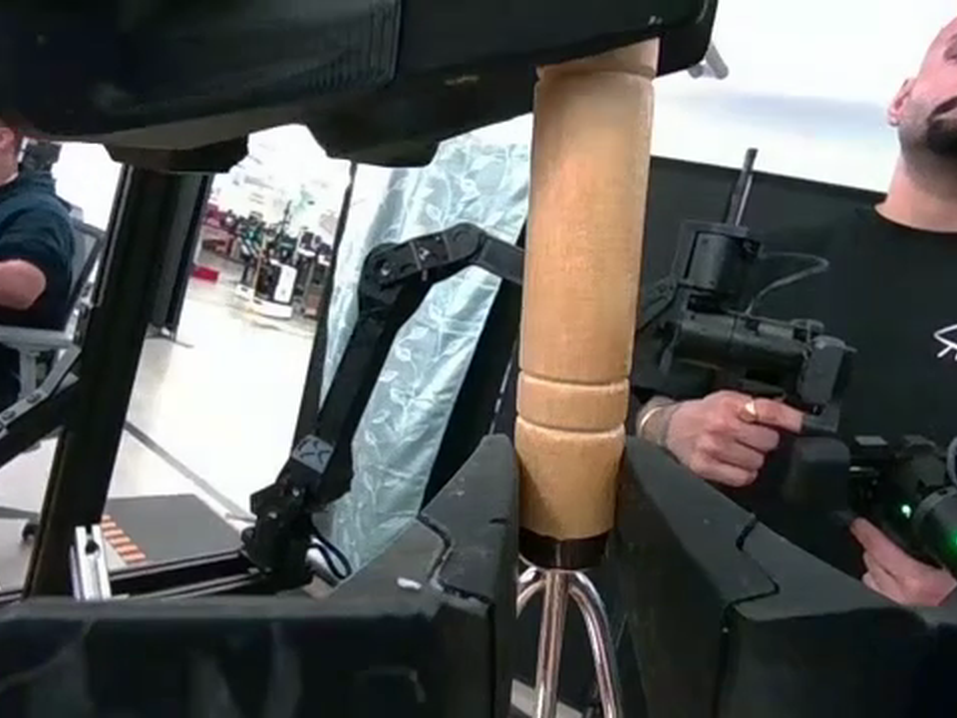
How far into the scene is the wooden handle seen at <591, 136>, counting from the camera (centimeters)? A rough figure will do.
9
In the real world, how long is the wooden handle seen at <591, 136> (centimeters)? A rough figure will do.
7
